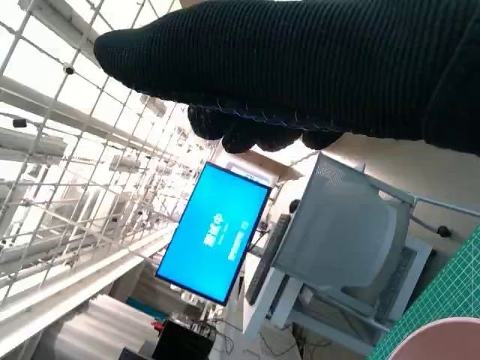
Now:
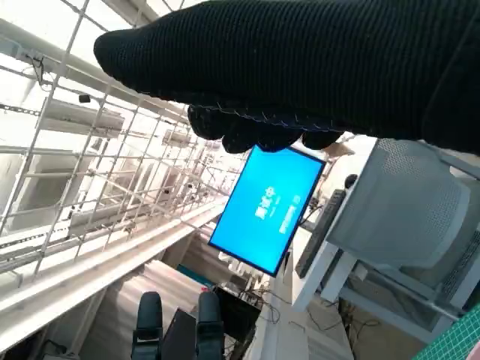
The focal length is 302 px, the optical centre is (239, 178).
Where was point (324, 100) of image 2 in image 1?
on the gripper
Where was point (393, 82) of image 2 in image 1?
on the gripper
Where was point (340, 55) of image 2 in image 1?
on the gripper
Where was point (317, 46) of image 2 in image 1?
on the gripper
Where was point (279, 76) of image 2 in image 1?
on the gripper
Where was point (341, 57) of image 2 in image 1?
on the gripper
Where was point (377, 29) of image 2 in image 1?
on the gripper
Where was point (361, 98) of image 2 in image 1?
on the gripper
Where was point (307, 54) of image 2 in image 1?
on the gripper
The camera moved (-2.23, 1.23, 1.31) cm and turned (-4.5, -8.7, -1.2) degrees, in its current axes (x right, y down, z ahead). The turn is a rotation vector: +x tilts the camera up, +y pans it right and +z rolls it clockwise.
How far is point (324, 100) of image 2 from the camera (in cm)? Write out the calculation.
Same point in image 1: it moves with the camera, so can't triangulate
Depth ≈ 6.0 cm
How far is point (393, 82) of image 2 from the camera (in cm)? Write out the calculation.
Same point in image 1: it moves with the camera, so can't triangulate
Depth ≈ 5.2 cm
